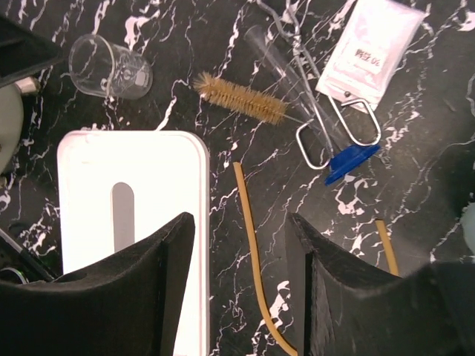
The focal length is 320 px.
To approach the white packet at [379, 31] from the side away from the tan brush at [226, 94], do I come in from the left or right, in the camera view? Right.
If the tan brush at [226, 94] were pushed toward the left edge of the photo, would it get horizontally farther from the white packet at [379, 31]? Yes.
